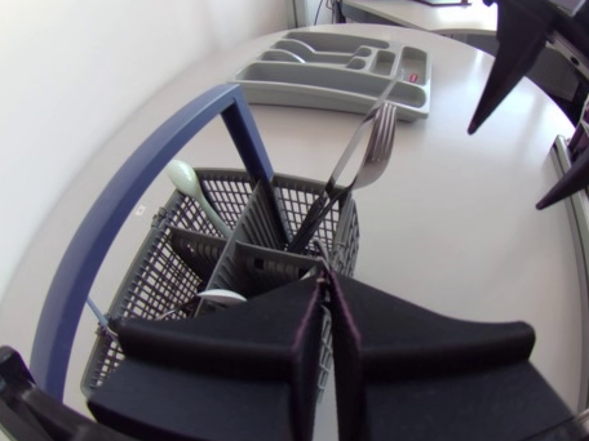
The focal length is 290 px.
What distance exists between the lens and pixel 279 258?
206mm

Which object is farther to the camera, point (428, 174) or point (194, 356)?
point (428, 174)

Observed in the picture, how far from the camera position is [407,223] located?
0.32 m

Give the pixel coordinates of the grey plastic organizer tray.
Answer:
[264, 81]

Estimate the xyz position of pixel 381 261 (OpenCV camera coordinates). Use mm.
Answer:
(92, 44, 302)

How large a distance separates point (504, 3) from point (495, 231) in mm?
277

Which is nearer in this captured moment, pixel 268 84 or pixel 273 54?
pixel 268 84

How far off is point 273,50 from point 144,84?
34.8 centimetres

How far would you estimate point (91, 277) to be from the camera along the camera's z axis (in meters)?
0.09

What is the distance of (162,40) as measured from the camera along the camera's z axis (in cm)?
61.5

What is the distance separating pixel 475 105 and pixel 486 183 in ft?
0.70

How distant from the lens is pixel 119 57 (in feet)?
1.70

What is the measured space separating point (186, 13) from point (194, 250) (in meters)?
0.77

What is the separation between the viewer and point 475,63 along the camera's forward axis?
1.796 ft

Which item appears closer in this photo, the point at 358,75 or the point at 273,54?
the point at 358,75

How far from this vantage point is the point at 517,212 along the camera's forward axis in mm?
302

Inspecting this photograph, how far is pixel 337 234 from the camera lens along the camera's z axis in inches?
7.90

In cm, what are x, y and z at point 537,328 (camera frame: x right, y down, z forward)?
(25.2, 12.2, 21.6)
